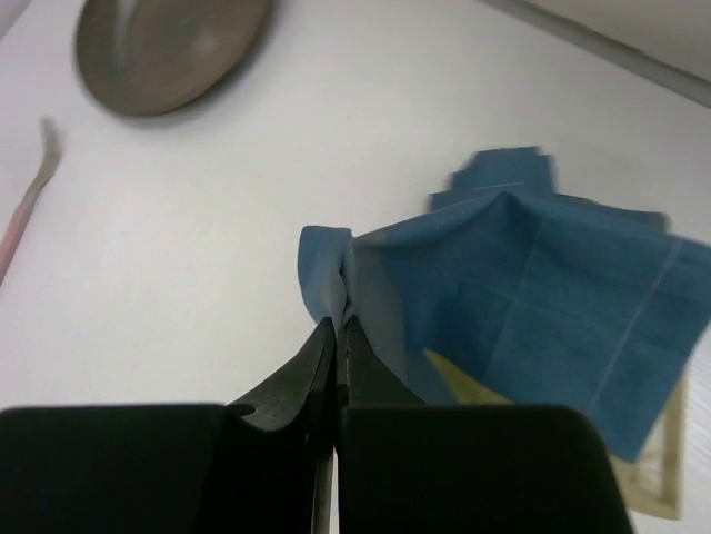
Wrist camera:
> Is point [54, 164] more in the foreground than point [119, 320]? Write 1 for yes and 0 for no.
0
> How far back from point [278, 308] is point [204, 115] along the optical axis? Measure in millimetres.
70
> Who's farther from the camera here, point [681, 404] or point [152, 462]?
point [681, 404]
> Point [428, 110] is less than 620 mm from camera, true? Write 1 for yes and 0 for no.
1
